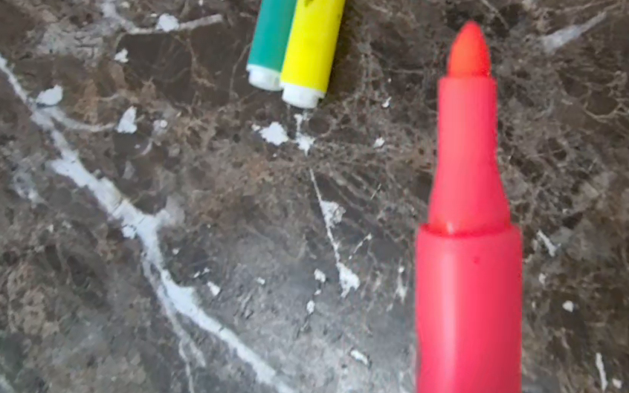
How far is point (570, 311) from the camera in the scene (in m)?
0.149

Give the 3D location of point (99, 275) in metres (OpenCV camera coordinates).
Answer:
(-0.077, 0.027, 0.231)

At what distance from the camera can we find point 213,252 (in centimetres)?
20.9

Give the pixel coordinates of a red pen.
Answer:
(470, 257)

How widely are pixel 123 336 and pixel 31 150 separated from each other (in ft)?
0.271

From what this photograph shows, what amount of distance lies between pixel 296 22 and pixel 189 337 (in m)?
0.115

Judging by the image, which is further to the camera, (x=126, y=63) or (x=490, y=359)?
(x=126, y=63)

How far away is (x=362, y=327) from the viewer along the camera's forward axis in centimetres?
18.2

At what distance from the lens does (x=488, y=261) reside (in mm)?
63

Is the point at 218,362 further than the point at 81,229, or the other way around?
the point at 81,229

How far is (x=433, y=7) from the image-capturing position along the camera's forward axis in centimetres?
17.1

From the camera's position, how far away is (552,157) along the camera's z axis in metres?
0.151

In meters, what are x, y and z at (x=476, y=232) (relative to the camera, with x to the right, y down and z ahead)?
(0.021, 0.005, 0.063)

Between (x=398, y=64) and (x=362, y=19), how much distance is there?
2.1 cm

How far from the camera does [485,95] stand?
0.216 feet

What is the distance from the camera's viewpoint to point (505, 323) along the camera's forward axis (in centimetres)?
6.3

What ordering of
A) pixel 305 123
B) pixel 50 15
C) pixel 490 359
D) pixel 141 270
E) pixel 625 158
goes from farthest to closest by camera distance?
1. pixel 50 15
2. pixel 141 270
3. pixel 305 123
4. pixel 625 158
5. pixel 490 359

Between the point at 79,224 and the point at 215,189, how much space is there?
0.061m
